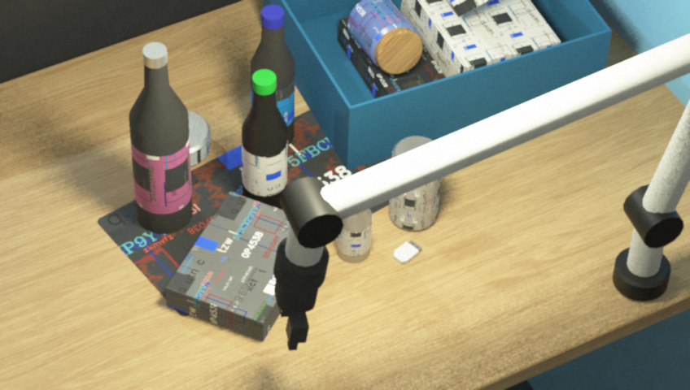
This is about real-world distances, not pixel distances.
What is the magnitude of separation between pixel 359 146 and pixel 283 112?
11.3 cm

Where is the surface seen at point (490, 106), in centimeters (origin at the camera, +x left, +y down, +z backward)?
(-20.2, -12.3, -283.4)

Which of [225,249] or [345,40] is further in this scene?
[345,40]

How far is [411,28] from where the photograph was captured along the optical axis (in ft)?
9.234

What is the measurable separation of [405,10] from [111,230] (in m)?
0.577

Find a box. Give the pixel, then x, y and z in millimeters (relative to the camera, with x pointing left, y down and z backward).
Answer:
(233,268), at (144, 95, -2625)

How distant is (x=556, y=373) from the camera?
3.620 meters

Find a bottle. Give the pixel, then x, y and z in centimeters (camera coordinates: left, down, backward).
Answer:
(355, 238), at (-1.3, 5.7, -264.9)

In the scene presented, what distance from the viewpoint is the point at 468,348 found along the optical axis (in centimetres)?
259.5

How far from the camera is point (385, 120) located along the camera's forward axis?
2.759m

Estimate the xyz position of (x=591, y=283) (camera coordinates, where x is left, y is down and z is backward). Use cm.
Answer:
(-32.3, 11.7, -267.3)

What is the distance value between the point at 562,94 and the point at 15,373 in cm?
77.4

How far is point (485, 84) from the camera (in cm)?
279.4

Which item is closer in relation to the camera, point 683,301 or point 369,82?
point 683,301

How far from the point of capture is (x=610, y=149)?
111.85 inches

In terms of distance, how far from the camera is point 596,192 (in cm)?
278.4

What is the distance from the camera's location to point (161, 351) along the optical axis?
257.9cm

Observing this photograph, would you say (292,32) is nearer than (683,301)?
No

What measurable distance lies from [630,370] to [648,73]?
1104 millimetres
